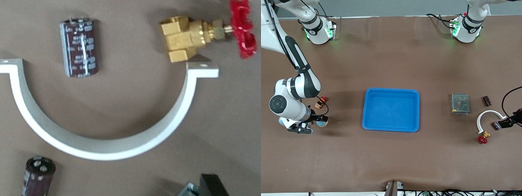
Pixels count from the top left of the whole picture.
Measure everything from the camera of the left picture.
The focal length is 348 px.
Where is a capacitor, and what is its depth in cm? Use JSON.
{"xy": [80, 46], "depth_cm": 28.6}
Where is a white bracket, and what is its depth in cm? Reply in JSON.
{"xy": [103, 142], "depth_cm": 33.9}
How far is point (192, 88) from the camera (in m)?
0.296
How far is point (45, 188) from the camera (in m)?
0.334
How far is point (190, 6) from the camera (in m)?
0.298
